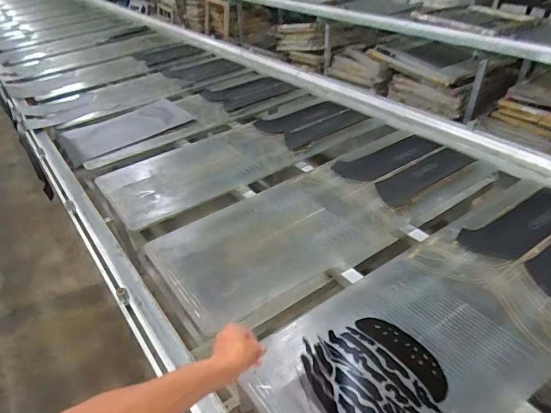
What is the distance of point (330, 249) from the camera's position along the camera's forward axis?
1.06 meters

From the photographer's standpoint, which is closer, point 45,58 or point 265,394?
point 265,394

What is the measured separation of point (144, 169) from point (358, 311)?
0.97 metres

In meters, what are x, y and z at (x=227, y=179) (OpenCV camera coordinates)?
(-0.169, -0.088, 1.367)

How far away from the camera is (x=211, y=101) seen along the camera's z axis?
2.01 metres

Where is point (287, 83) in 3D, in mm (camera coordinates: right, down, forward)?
(55, -616, 2083)

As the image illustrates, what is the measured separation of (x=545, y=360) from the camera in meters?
0.76

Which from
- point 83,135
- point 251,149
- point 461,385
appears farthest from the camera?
point 83,135

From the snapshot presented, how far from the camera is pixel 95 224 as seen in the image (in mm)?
1249

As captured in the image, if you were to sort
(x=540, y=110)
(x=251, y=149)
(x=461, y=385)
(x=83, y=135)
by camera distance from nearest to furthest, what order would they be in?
(x=461, y=385) < (x=251, y=149) < (x=83, y=135) < (x=540, y=110)

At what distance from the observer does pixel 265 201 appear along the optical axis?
49.09 inches

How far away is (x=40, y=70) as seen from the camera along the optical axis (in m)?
2.39

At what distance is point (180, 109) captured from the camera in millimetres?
1803

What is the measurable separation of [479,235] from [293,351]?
60.0 centimetres

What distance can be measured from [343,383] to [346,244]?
41.1cm

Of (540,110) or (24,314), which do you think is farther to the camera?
(540,110)

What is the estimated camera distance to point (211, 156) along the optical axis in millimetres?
1521

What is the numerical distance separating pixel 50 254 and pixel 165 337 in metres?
1.55

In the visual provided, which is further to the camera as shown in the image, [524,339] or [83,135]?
[83,135]

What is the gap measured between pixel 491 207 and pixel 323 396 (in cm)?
75.9

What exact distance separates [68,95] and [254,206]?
139.0 centimetres

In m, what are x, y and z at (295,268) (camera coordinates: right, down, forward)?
(0.050, 0.166, 1.013)

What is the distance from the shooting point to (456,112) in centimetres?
259.1
